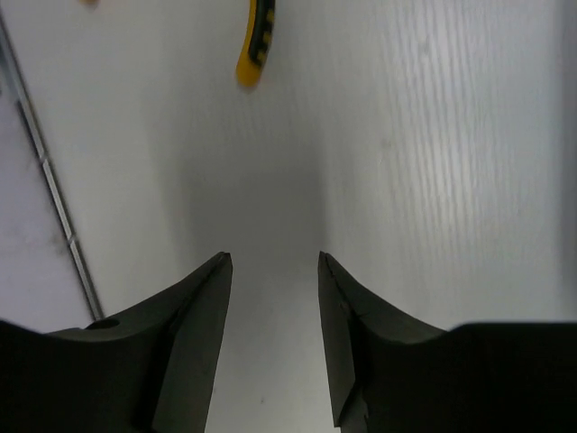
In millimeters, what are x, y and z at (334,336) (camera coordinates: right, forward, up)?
(13, 102, -33)

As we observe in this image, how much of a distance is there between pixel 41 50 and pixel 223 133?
117 millimetres

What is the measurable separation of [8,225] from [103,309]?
3.29 inches

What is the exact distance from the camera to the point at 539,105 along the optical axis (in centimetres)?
16.7

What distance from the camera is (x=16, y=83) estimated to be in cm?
20.9

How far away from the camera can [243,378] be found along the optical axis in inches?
9.40

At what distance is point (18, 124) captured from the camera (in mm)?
214

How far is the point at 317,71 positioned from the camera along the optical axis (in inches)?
7.10

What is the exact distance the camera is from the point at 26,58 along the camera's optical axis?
20.5 cm

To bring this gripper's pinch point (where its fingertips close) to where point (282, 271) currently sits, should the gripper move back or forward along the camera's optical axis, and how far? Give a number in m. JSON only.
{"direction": "forward", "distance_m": 0.064}

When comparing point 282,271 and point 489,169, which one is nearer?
point 489,169

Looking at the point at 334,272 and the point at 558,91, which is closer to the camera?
the point at 334,272

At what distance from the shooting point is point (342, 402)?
8.8 cm

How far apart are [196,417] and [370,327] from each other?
5.8 cm

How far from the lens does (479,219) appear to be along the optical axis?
186 millimetres

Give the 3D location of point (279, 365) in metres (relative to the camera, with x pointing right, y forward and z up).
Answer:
(-0.006, 0.231, -0.094)

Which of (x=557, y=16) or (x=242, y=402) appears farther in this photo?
(x=242, y=402)

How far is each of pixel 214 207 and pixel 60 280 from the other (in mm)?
126

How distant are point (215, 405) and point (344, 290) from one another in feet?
0.649

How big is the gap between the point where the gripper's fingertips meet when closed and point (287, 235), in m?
0.058

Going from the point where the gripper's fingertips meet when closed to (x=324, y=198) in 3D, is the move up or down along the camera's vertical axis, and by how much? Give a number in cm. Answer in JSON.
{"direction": "up", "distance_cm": 2.9}

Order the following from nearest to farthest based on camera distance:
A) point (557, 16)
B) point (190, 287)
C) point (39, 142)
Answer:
point (190, 287) → point (557, 16) → point (39, 142)

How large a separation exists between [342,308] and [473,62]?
0.479ft

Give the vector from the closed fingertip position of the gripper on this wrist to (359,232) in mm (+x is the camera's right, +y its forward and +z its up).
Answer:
(46, 49, 11)

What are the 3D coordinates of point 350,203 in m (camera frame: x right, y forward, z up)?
(0.034, 0.195, 0.010)

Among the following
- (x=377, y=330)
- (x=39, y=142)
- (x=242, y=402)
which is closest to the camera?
(x=377, y=330)

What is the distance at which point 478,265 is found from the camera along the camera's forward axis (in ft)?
0.630
